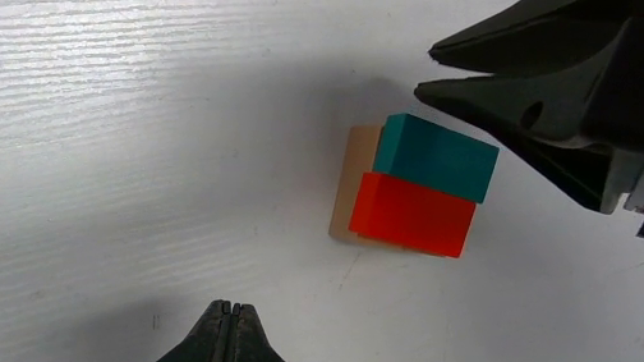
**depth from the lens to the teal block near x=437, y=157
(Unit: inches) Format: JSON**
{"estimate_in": 7.9}

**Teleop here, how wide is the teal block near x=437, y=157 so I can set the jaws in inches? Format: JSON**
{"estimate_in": 0.9}

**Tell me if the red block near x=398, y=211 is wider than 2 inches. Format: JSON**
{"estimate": false}

